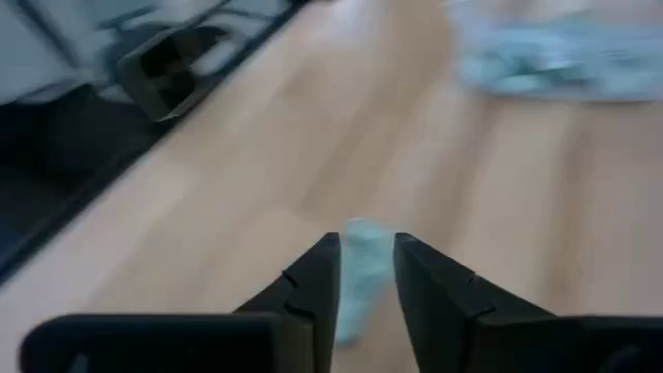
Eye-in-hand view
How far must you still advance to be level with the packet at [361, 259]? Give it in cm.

approx. 3.6 centimeters

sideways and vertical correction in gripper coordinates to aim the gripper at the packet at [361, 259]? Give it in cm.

right 0.2 centimeters / down 2.8 centimeters

